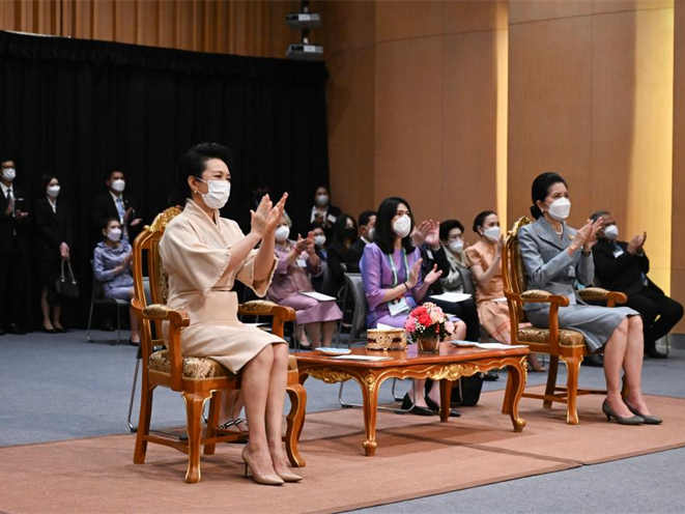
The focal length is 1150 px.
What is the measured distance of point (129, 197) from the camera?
11.1 meters

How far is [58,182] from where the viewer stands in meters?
10.7

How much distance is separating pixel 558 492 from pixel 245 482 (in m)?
1.10

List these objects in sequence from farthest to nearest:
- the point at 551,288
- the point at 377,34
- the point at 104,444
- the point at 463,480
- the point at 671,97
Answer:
1. the point at 377,34
2. the point at 671,97
3. the point at 551,288
4. the point at 104,444
5. the point at 463,480

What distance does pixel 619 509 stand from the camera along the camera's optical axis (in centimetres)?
367

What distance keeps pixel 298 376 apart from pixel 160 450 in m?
0.70

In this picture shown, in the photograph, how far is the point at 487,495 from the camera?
152 inches

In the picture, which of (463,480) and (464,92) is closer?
(463,480)

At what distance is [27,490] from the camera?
12.8 ft

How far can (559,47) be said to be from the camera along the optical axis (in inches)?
391

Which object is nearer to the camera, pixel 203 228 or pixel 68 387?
pixel 203 228

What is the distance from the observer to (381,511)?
3.64m

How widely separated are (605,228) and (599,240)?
4.3 inches

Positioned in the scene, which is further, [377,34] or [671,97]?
[377,34]

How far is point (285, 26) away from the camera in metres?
12.6

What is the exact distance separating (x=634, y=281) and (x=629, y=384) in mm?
3261

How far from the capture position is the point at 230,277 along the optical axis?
4.42 m

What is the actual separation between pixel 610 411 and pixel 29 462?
9.02 feet

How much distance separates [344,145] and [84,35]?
2951 millimetres

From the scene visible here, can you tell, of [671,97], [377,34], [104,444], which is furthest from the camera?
[377,34]

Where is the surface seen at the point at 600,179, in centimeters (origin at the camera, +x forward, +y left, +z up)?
(969, -218, 65)

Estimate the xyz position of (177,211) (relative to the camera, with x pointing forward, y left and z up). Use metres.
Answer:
(4.76, 0.68, 0.19)

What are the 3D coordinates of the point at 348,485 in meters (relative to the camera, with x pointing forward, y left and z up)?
(4.05, -0.02, -0.81)
